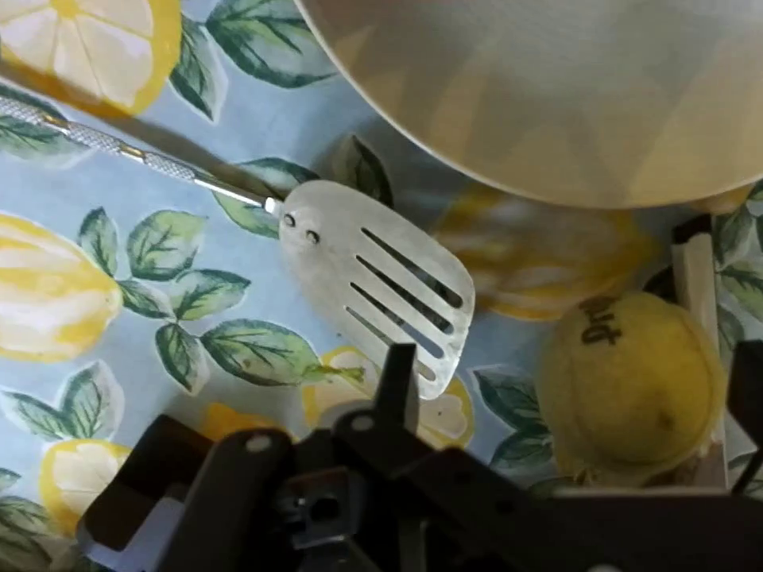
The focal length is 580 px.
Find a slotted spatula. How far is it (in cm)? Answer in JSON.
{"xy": [388, 287], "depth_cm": 22.5}
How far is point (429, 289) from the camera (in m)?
0.216
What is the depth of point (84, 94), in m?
0.218
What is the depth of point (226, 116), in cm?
21.9
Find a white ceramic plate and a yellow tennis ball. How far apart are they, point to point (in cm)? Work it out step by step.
White ceramic plate: pixel (610, 104), depth: about 20.2 cm
Yellow tennis ball: pixel (632, 376), depth: about 20.2 cm
Gap in the image plane: about 9.5 cm
Depth gap = 20.2 - 20.2 = 0.0 cm
Total distance = sqrt(gap in the image plane^2 + depth gap^2) = sqrt(9.5^2 + 0.0^2) = 9.5 cm
